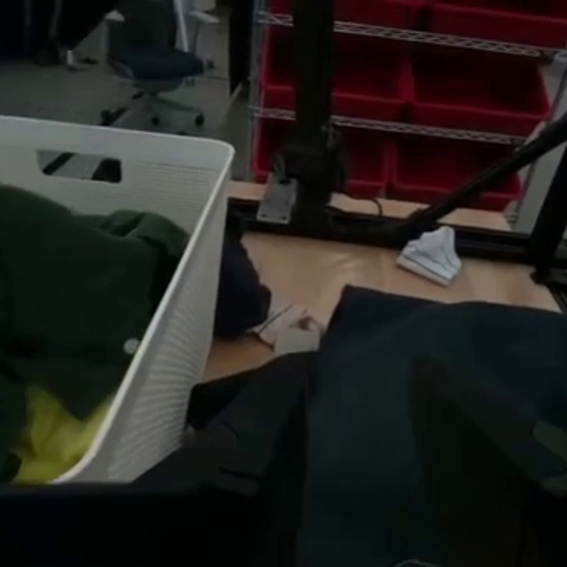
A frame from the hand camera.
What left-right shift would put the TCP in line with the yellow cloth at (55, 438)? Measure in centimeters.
Left 18 cm.

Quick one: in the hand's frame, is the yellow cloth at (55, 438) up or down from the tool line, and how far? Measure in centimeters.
Down 15 cm.

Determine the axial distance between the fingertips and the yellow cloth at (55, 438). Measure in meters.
0.18 m.

